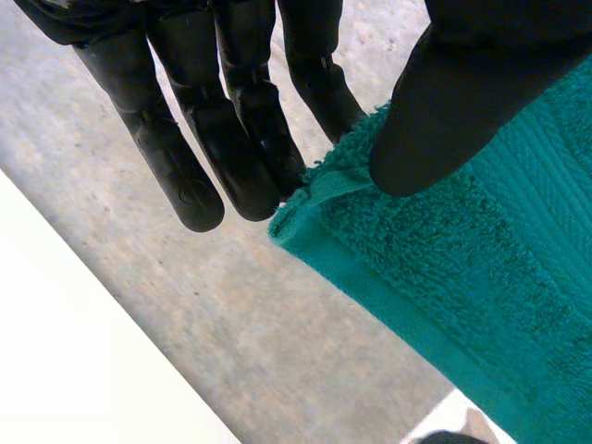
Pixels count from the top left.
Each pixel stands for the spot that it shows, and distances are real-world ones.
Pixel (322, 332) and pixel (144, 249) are 38.0 centimeters apart.
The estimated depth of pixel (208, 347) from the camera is 69.2 centimeters.
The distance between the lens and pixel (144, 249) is 70.7 centimeters.
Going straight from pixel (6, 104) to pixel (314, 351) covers 79.6 centimeters.
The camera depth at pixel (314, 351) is 69.0 centimeters.
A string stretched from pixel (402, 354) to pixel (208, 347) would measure 37.0 centimeters.
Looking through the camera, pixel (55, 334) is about 61.8 centimeters away.
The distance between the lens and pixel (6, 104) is 73.3 centimeters.
